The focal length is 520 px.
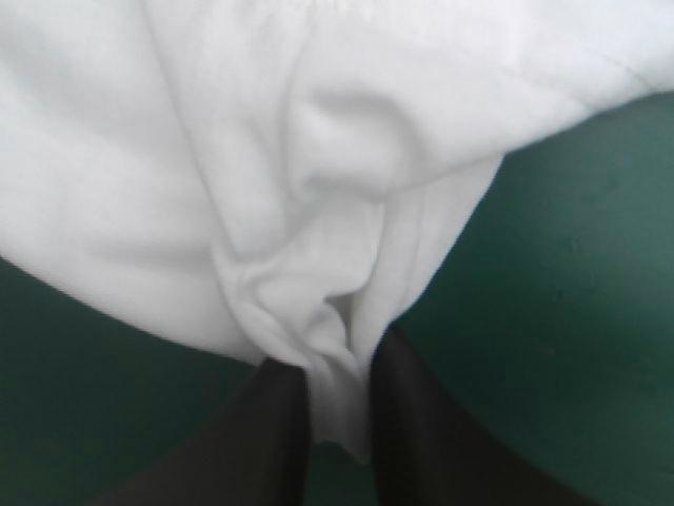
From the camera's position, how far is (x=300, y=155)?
102 mm

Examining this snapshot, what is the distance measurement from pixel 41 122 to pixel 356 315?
85 millimetres

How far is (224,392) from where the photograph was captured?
13.4cm

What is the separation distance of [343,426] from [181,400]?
0.152 ft

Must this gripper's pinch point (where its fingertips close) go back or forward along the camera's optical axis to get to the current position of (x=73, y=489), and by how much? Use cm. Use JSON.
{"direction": "forward", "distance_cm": 3.1}

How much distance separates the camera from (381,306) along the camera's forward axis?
0.110 m

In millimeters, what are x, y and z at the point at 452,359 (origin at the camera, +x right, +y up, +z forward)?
(26, -29, 117)

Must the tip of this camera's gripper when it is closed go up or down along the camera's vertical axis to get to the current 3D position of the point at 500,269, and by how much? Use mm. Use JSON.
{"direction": "up", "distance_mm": 23}

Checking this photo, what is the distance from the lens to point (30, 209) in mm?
123

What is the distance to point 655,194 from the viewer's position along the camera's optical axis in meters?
0.100

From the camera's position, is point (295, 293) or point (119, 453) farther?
point (119, 453)

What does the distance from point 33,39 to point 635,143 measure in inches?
5.05

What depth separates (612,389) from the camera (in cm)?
10.9

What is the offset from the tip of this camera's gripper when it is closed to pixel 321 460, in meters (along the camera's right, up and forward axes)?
(-0.005, -0.025, 0.008)

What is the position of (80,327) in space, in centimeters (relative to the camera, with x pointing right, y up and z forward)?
(-6.9, -2.7, 14.1)

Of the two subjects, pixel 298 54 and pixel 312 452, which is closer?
pixel 298 54

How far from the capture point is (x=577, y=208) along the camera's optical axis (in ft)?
0.343

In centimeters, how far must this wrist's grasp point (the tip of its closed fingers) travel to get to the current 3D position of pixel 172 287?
4.4

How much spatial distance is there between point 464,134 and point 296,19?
3.9cm

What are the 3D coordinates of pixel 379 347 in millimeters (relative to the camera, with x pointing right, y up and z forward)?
(9, -25, 108)

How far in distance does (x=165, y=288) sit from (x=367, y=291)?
4.9 centimetres

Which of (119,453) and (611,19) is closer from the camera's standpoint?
(611,19)

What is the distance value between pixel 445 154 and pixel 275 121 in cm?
3.4

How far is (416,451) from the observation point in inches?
2.83

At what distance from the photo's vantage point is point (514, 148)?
0.099m
